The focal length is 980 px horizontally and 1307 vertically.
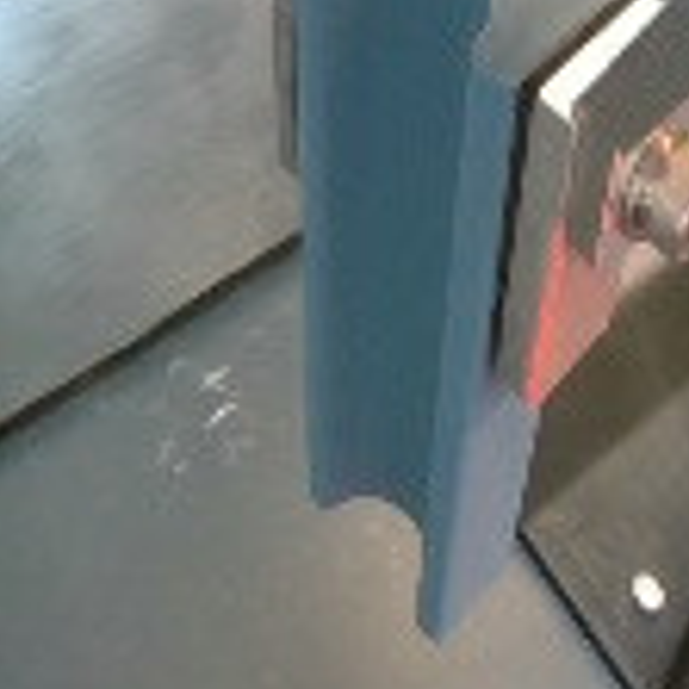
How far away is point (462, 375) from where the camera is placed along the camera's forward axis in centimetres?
13.5

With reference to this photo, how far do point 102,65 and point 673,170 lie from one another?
344mm

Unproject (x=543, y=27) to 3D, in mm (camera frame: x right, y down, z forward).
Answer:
(23, -27, 112)

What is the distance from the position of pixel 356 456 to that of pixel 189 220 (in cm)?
25.8

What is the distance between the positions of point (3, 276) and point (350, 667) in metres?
0.18

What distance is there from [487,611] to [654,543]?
0.07 m

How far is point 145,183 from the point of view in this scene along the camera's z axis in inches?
16.53

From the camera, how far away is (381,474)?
0.19 m

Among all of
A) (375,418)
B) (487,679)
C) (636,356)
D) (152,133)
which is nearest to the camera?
(375,418)

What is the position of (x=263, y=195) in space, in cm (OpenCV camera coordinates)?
(-3.6, -4.9, 43.9)

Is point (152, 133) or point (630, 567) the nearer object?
point (630, 567)

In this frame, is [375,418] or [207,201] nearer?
[375,418]

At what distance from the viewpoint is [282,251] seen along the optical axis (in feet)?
1.48

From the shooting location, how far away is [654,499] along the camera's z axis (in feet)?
1.24

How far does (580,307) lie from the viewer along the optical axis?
0.12 m

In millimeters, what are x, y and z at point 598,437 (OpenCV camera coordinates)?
(102, 28, 385)

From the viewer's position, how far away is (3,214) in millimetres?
398

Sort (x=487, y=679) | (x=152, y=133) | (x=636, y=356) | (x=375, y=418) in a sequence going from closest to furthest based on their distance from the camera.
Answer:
(x=375, y=418)
(x=487, y=679)
(x=636, y=356)
(x=152, y=133)

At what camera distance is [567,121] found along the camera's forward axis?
104mm

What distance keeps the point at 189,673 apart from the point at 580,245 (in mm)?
272

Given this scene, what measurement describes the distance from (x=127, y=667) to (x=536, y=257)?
0.909 feet

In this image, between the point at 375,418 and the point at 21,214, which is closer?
the point at 375,418

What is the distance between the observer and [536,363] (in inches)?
4.97
